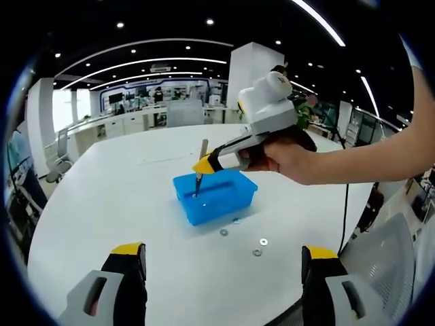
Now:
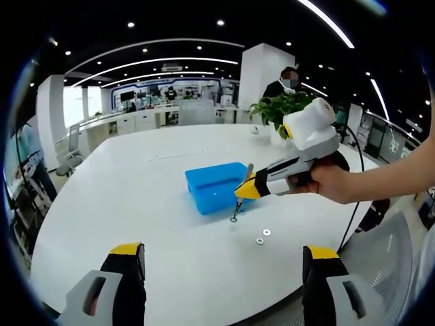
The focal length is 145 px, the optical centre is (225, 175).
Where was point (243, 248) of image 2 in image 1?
[240, 259]
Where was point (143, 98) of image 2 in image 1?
[131, 99]
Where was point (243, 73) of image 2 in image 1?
[232, 72]
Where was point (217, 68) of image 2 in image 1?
[205, 68]
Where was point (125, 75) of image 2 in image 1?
[114, 76]
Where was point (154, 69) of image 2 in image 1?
[143, 70]
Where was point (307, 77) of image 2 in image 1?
[296, 76]
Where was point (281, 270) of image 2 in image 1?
[280, 280]
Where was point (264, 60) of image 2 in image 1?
[253, 59]
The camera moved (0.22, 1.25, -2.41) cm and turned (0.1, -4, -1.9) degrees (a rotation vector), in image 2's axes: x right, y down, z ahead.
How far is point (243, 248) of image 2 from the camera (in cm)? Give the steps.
In image 1: (240, 259)
Lens distortion: too large to triangulate
Depth by eye ~ 24.4 cm
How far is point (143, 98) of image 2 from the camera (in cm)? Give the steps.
In image 1: (131, 99)
Lens distortion: too large to triangulate
Depth by eye ~ 363.1 cm
